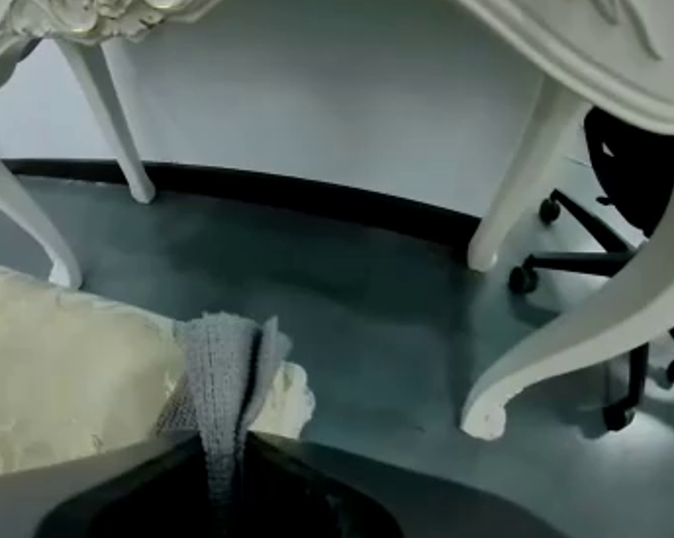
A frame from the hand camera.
Which is closer: the point at (112, 376), the point at (22, 247)? Answer: point at (112, 376)
What's the distance to the point at (461, 169) from the camera position, in centimeters? Answer: 64.1
depth from camera for the point at (465, 402)
In centimeters, please. Answer: 55.9
how far between the point at (22, 247) and the point at (465, 402)
In centimeters, please. Answer: 132.7
Please tell me whether the point at (300, 153) or the point at (447, 439) is farther from the camera. Answer: point at (300, 153)
The point at (484, 194) — depth, in centimeters? Answer: 67.4
I'm wondering how far the point at (300, 153) is from the point at (461, 169). In centimeters, please. Answer: 35.2
What's the length of the vector from the point at (484, 194) to the point at (447, 439), in centimeters? Answer: 50.5
